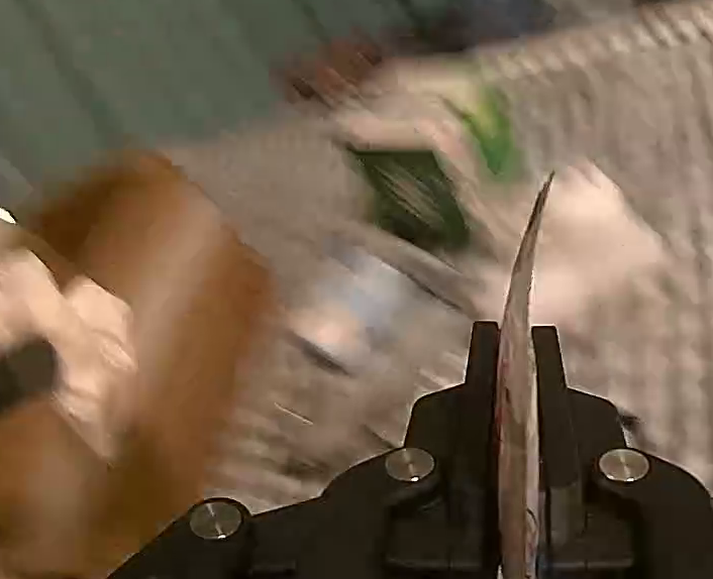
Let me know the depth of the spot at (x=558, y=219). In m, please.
Estimated at 0.325 metres.

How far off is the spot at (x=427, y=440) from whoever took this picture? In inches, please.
Roughly 3.6 inches.

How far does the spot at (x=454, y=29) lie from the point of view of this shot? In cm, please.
198.5 centimetres or so.

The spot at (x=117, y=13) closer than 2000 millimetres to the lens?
yep

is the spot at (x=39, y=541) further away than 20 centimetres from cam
yep

